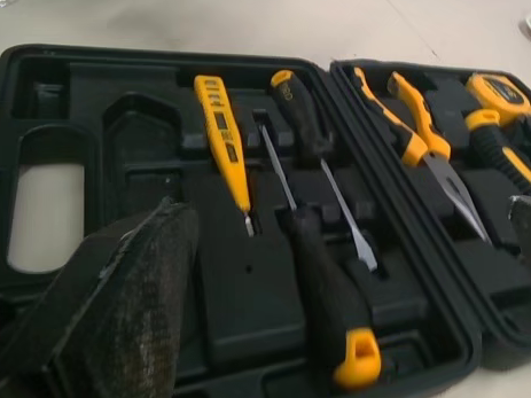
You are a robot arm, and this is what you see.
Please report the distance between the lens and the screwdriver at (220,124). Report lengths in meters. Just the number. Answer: 0.250
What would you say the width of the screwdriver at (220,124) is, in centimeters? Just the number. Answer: 1.5
